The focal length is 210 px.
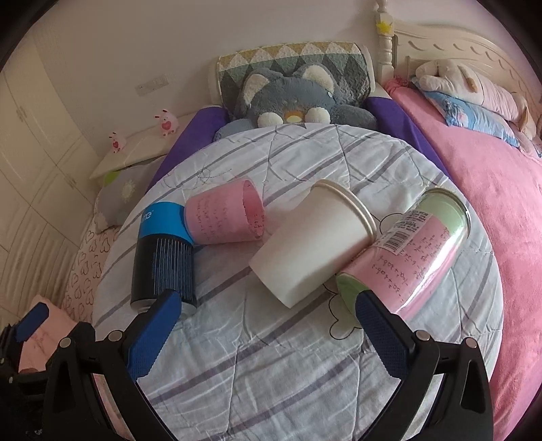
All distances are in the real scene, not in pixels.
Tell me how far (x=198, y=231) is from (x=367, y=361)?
198 mm

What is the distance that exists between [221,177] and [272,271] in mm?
191

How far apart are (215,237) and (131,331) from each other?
0.14 metres

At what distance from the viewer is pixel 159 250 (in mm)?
172

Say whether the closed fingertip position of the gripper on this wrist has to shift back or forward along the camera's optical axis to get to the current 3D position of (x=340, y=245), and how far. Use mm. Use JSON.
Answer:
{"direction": "forward", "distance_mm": 21}

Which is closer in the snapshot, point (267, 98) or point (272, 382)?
point (272, 382)

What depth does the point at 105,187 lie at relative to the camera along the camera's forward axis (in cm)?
93.9

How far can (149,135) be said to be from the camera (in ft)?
3.60

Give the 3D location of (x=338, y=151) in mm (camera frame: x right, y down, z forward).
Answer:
(104, -118, 277)

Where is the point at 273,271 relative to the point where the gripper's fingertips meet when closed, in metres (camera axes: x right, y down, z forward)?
(0.004, -0.008, 0.022)

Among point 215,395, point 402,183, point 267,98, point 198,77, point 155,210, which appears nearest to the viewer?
point 215,395

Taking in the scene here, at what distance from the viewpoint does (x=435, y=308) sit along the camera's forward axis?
141 millimetres

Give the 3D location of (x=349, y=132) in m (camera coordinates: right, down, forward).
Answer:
(0.136, -0.166, 0.300)

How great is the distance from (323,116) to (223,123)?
420 mm

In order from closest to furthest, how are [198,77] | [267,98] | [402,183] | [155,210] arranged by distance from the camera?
[155,210] < [402,183] < [267,98] < [198,77]

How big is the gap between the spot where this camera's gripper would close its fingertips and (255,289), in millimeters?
71

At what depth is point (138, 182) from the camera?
85.9cm

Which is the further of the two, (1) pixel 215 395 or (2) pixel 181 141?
(2) pixel 181 141

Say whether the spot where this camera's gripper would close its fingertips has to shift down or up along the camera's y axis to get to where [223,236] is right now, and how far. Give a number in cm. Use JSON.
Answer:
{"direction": "up", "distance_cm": 3.3}

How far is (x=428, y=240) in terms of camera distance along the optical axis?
0.12 m

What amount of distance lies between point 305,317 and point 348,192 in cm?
11.2

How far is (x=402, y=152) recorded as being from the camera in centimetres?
25.2

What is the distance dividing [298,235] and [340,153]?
18.6 cm

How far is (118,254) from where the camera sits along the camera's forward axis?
10.06 inches

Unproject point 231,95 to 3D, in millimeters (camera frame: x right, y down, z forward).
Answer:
(-164, -620, 791)

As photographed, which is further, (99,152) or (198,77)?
(99,152)

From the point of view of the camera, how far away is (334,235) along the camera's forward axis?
0.15 meters
